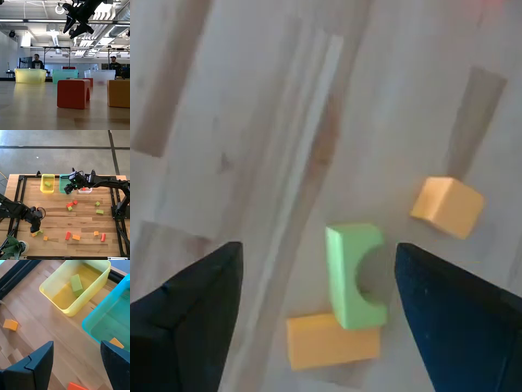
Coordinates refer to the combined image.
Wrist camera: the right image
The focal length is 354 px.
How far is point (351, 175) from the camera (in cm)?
23.5
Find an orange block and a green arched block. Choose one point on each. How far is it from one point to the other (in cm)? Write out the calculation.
Orange block: at (334, 340), depth ≈ 23.2 cm
Green arched block: at (344, 276), depth ≈ 21.0 cm
Difference across the image ≈ 4.7 cm
Depth difference = 23.2 − 21.0 = 2.2 cm
Total distance = √(difference across the image² + depth difference²) = √(4.7² + 2.2²) = 5.2 cm
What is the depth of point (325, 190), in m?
0.233
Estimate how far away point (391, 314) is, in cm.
24.6
